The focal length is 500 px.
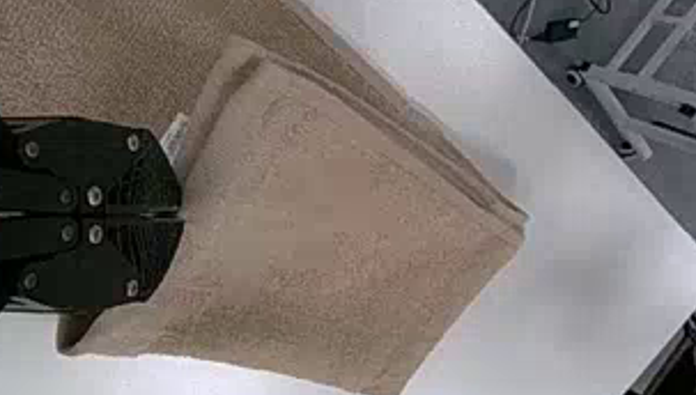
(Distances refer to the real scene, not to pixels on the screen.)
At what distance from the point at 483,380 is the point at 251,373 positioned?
0.779ft

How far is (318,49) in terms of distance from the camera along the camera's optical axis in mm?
255

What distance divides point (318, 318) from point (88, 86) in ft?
0.615

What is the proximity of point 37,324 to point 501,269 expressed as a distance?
1.058 ft

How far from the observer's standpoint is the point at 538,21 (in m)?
1.318

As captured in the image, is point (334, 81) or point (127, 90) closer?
point (127, 90)

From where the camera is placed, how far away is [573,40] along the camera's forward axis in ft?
4.591

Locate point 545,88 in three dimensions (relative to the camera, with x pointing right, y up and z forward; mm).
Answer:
(135, 75, 342)

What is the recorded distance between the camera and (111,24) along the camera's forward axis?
0.211 meters

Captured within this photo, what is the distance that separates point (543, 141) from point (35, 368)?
352mm

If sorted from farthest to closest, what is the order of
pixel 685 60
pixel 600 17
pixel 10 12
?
pixel 685 60, pixel 600 17, pixel 10 12

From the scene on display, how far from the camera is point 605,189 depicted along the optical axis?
0.419 meters

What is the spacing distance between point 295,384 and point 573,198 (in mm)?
264

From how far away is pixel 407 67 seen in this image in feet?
0.945

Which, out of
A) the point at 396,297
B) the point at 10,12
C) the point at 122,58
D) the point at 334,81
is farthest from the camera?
the point at 396,297

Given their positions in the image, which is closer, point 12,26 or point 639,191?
point 12,26

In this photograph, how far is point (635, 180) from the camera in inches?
17.04

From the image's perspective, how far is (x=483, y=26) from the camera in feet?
0.982

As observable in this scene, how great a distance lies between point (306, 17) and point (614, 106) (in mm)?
1491

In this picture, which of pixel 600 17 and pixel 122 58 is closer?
pixel 122 58

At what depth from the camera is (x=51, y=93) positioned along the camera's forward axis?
0.697 ft

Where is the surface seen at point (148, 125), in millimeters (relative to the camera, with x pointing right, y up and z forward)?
(-94, 34, 234)

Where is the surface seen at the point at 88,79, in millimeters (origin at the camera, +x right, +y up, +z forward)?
(-112, 51, 216)
